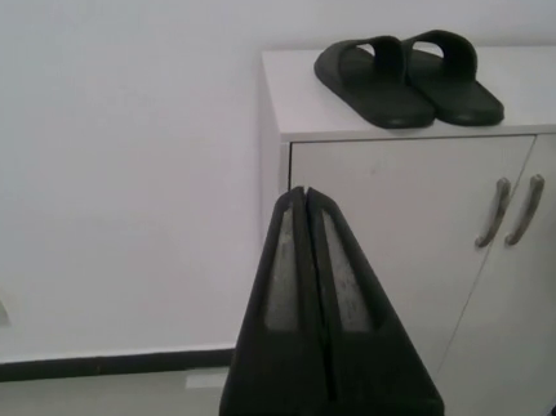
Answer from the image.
Input: quick q: pixel (142, 408) under 49 cm from the cam? Return a boolean.
Output: False
Input: camera to pixel (456, 201) distance pls
Give it in centimetres. Roughly is fine. Just the number.
Output: 43
Input: Looking at this photo, what's the depth of pixel (456, 267) (centimetres)? Roughly is fine. Just the number.
Output: 49
Input: Work out which of pixel (143, 108) and pixel (351, 97) is closer to the camera.
Output: pixel (351, 97)
Input: How far into the scene is pixel (179, 206), counting from the camera (centimetres)? Roughly is fine. Just the number.
Output: 70
Input: What's the range from the camera to pixel (441, 126) (centimetres)? Roughly is fine. Just the number.
Output: 39
